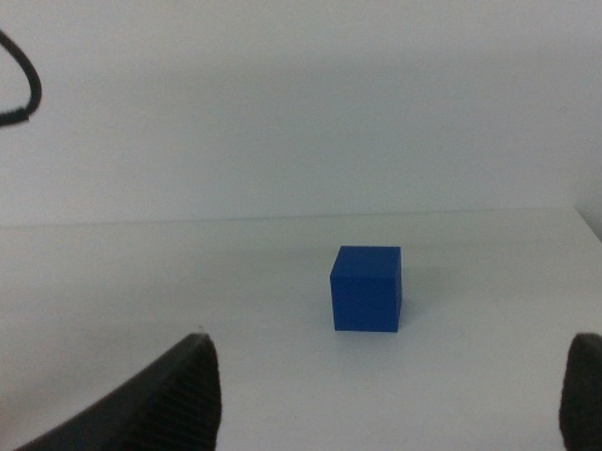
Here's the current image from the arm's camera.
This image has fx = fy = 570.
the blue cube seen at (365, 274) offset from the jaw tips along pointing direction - 283 mm
